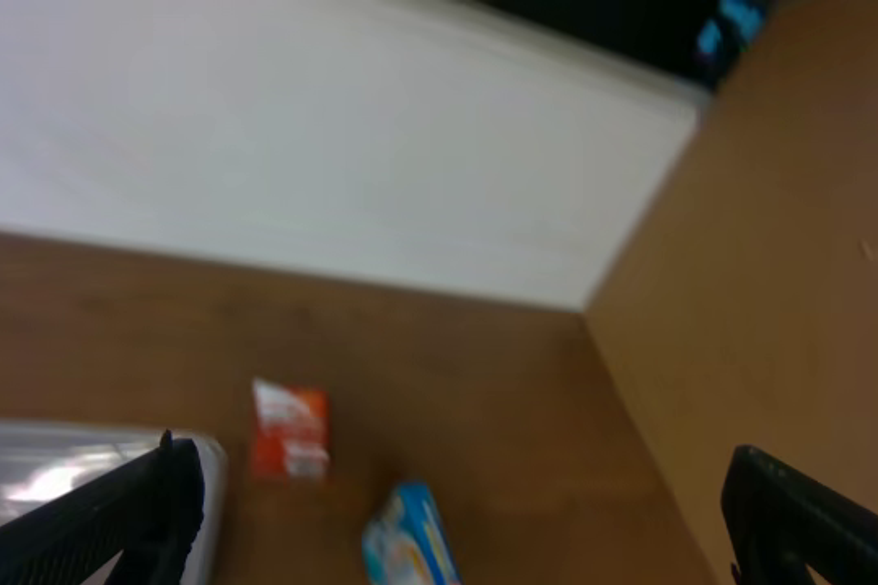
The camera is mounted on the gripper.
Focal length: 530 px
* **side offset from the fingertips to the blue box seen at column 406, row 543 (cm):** 4.5 to the left
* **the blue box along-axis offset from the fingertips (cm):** 22.5
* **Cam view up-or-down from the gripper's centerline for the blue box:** down
